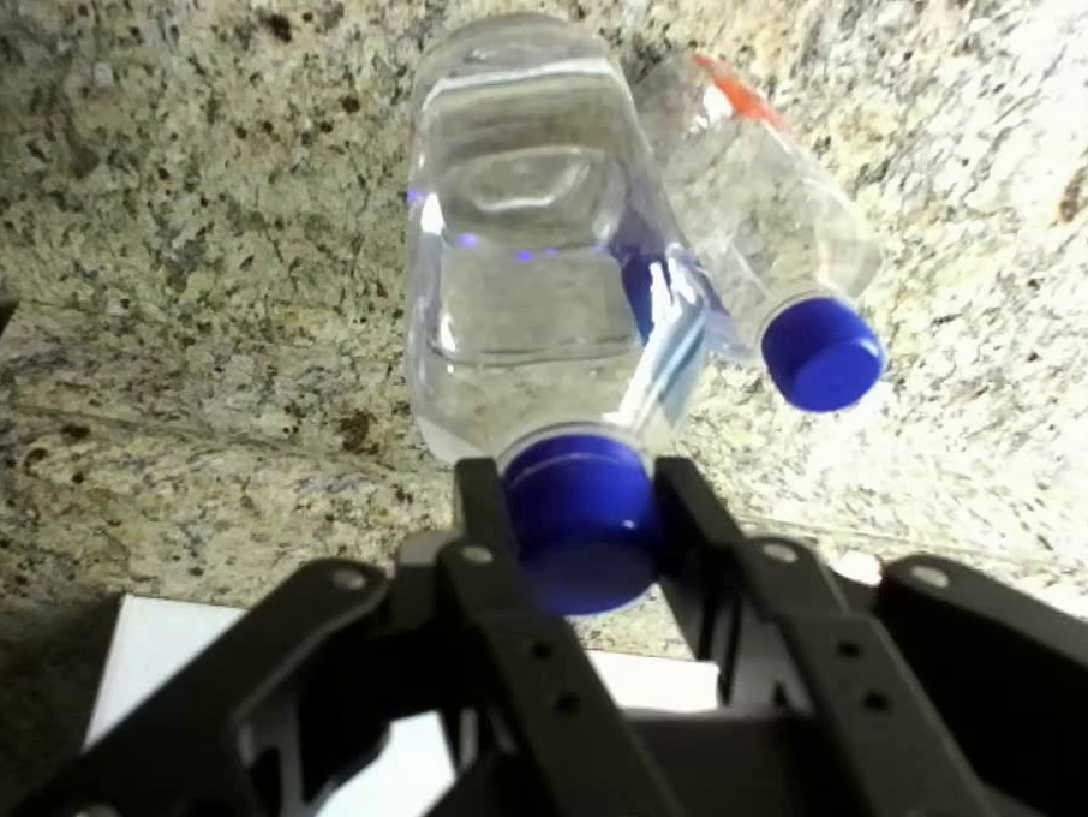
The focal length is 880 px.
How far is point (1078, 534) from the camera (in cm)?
51.2
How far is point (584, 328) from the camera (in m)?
0.18
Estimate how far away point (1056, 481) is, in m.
0.55
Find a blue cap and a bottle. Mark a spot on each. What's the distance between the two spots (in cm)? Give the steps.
Blue cap: pixel (825, 356), depth ≈ 25.1 cm
Bottle: pixel (777, 230), depth ≈ 28.2 cm
Offset in the image plane ≈ 4.3 cm
Depth offset = 28.2 - 25.1 = 3.1 cm
Straight-line distance = √(offset in the image plane² + depth offset²) = √(4.3² + 3.1²) = 5.3 cm
